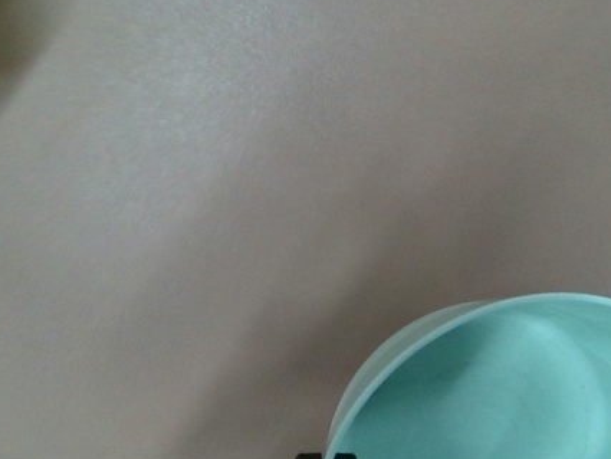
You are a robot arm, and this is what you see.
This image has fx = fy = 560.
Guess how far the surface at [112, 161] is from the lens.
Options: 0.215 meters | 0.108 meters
0.215 meters
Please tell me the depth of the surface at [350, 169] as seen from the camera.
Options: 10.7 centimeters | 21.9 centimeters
21.9 centimeters
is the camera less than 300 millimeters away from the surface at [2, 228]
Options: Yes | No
Yes
